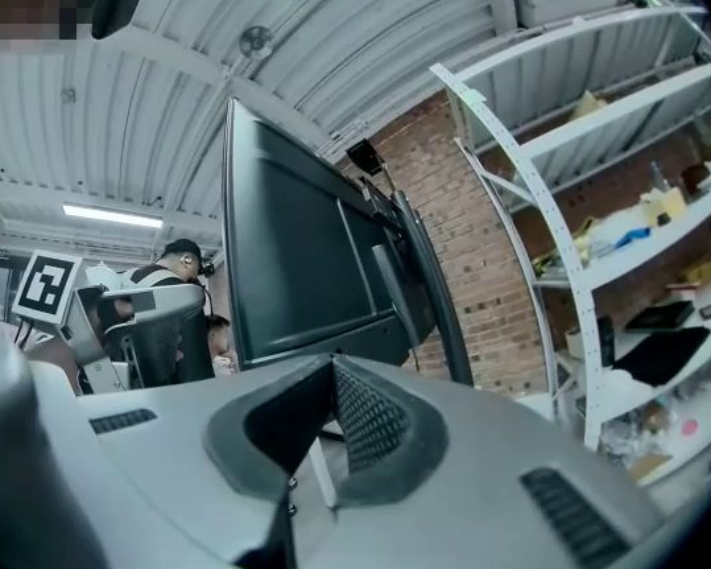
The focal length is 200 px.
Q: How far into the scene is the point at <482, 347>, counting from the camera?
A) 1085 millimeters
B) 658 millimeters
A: A
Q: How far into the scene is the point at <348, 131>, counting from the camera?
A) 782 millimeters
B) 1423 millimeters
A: B
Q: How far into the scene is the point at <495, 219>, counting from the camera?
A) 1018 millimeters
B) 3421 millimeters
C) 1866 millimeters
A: A
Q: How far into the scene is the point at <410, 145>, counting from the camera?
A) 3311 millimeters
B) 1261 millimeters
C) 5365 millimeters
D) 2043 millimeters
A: B
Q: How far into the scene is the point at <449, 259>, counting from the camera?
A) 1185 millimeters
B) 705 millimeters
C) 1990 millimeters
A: A
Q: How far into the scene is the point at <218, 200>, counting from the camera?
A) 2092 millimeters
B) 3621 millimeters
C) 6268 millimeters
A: A
